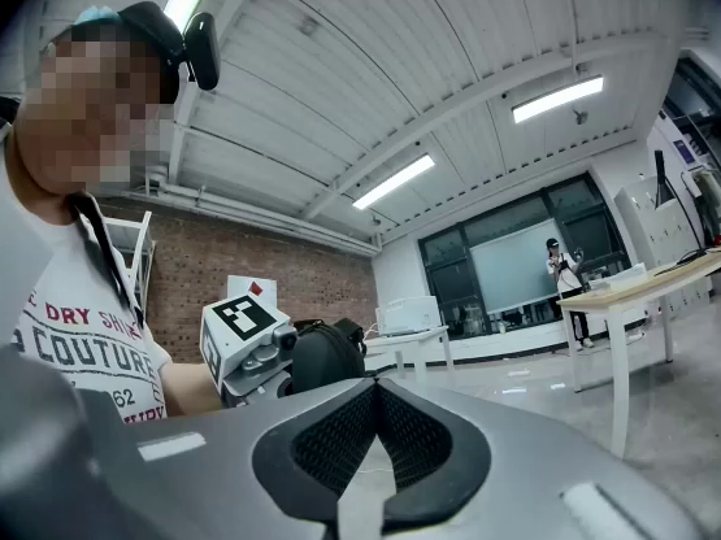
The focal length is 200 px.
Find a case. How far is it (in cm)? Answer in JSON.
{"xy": [325, 351], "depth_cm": 13.2}
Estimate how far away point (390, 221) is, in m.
3.809
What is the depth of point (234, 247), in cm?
238.6
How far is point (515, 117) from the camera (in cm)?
142.8
